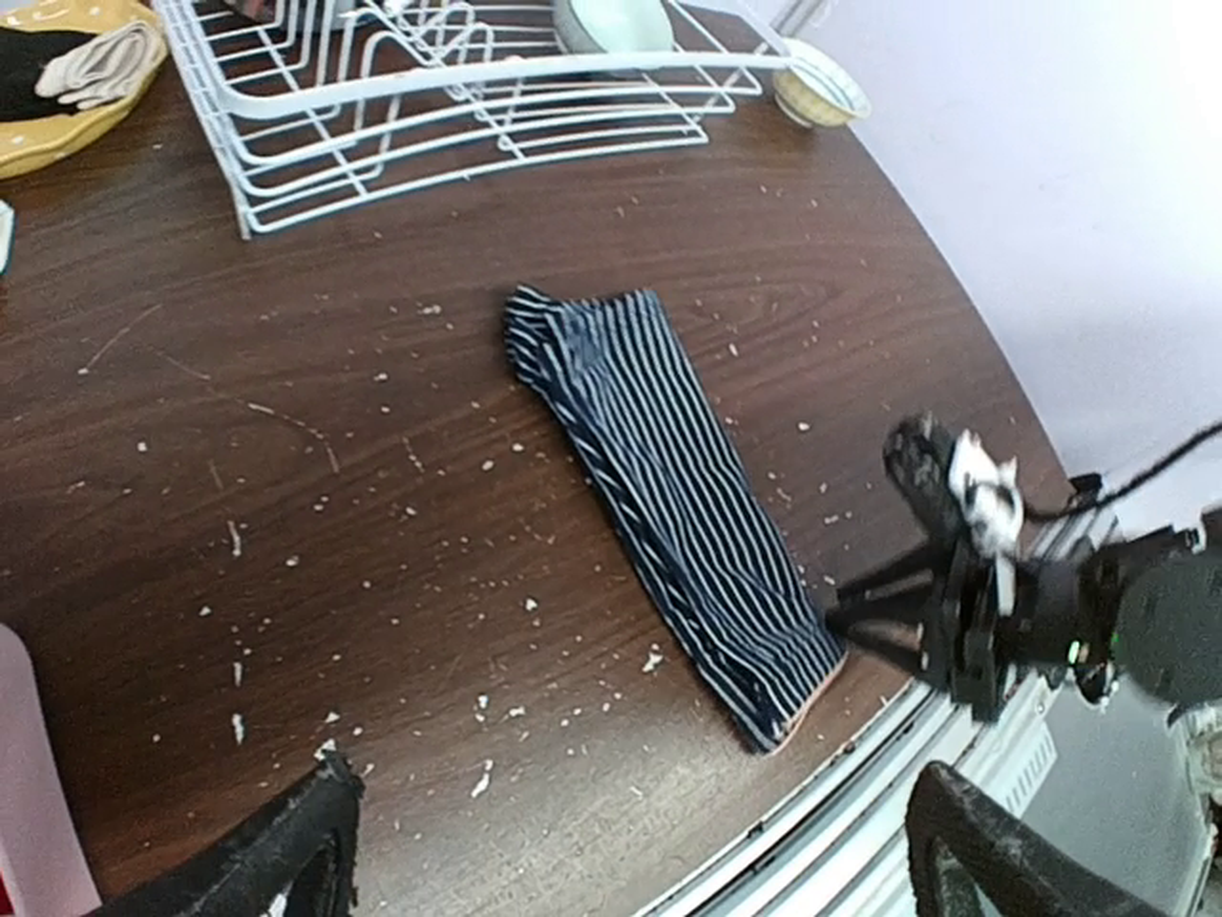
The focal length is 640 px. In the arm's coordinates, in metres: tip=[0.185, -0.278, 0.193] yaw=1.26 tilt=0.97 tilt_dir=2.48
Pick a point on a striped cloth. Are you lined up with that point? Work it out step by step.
Striped cloth: at (604, 362)
Going straight down, the gripper lands at: (440, 774)
Error right in the image ≈ 0.064 m
Error up in the image ≈ 0.214 m
Image right, in the arm's axes = (cos(yaw), sin(yaw)) = (cos(1.26), sin(1.26)) = (0.306, 0.952)
Image up, in the arm's axes = (-sin(yaw), cos(yaw)) = (-0.952, 0.306)
Move = error right × image right + error up × image up = 0.064 × (0.306, 0.952) + 0.214 × (-0.952, 0.306) = (-0.184, 0.126) m
Target = tip + move = (0.185, -0.278) + (-0.184, 0.126) = (0.001, -0.152) m
Length of the move = √((-0.184)² + 0.126²) = 0.223 m
Lined up (within 0.02 m)? 0.223 ≥ 0.02, so no
